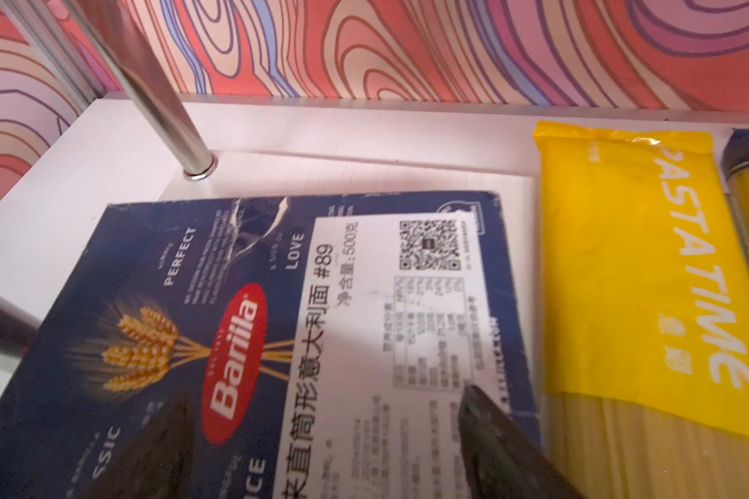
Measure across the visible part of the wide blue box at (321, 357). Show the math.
True size ~ 21.0 cm
Edges: (24, 357), (527, 357)
Size in pixels = 527 - 24 = 503 px
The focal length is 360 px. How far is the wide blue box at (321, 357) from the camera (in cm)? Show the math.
Depth = focal length * true size / size in pixels = 360 * 21.0 / 503 = 15.0 cm
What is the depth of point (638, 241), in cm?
17.4
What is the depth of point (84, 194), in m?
0.42
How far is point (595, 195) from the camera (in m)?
0.19
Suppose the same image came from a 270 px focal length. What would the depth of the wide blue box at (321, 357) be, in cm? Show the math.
Depth = focal length * true size / size in pixels = 270 * 21.0 / 503 = 11.3 cm
